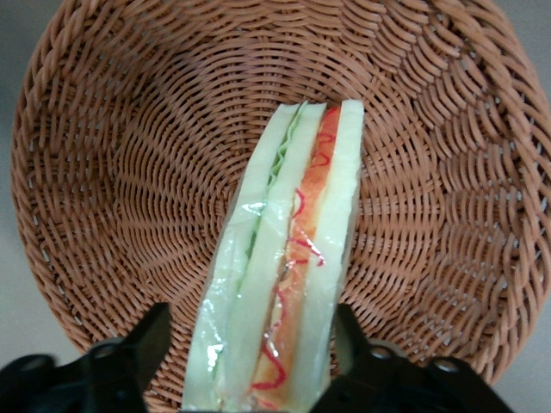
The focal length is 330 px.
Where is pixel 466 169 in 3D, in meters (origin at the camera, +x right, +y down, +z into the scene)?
(0.096, -0.021, 0.170)

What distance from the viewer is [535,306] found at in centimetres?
15.1

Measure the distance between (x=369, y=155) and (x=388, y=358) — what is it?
120mm

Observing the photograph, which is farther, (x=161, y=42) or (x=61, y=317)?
(x=61, y=317)

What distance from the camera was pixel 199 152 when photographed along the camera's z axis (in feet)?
0.72

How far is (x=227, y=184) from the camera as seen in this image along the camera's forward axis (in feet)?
0.73

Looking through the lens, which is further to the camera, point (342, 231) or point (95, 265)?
point (95, 265)

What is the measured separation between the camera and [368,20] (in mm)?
160

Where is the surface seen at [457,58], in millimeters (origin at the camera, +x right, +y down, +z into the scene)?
(78, -66, 144)

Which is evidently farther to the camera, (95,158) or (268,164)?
(95,158)

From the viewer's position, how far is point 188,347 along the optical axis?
0.813 feet

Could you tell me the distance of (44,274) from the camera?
210 millimetres

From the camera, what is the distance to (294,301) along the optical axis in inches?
4.84

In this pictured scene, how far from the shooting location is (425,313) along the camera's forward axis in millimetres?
198

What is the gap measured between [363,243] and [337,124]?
0.08m

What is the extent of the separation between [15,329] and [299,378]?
323mm

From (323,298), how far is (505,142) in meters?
0.10

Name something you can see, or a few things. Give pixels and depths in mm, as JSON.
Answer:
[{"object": "sandwich", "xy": [284, 259], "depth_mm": 126}]
